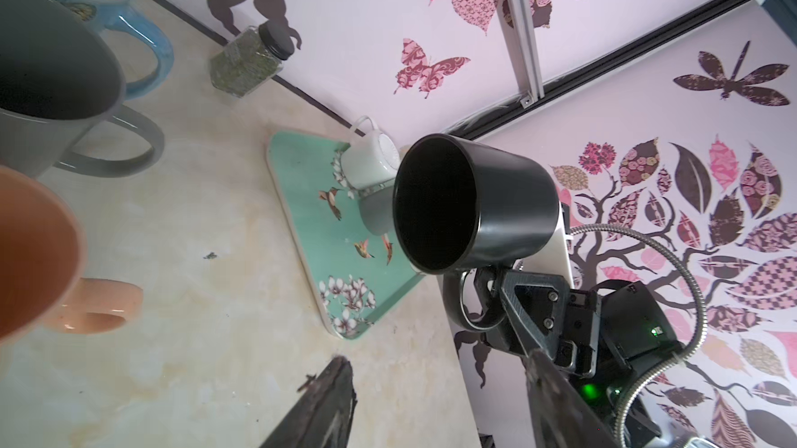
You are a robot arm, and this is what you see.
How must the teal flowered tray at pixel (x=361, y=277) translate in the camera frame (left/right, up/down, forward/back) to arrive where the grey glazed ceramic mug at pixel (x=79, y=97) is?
Left by 103 millimetres, up by 183 millimetres, back by 318 millimetres.
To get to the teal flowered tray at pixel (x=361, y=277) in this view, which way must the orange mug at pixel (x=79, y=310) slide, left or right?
Right.
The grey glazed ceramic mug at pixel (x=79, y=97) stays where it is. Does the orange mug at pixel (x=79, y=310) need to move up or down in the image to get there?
Up.
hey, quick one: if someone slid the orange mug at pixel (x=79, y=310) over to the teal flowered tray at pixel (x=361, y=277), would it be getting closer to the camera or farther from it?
Farther.
